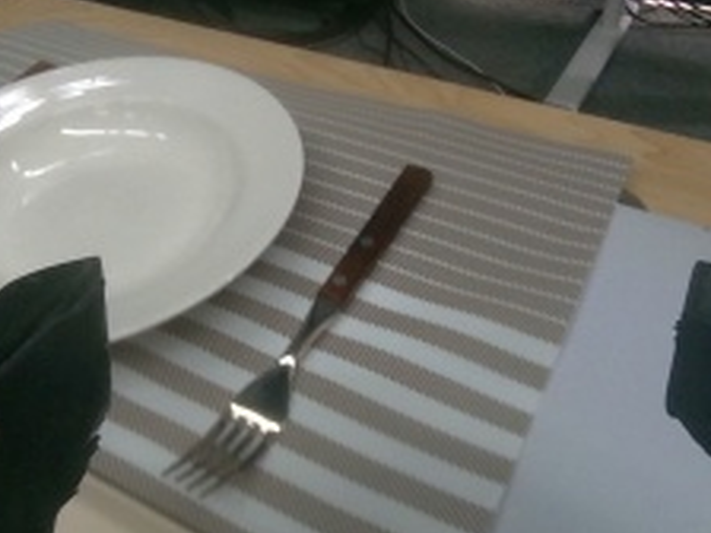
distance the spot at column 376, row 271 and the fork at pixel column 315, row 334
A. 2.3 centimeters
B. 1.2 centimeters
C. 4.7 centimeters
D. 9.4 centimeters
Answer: C
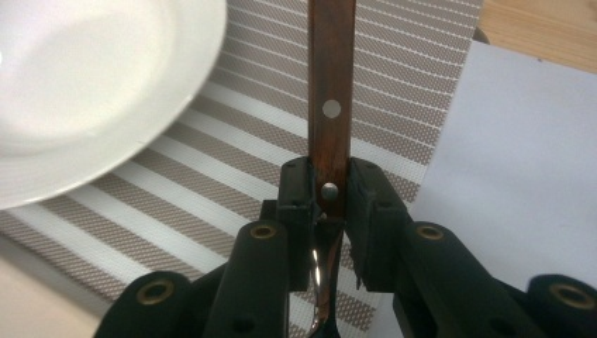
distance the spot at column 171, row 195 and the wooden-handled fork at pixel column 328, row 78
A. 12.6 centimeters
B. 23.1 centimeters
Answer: A
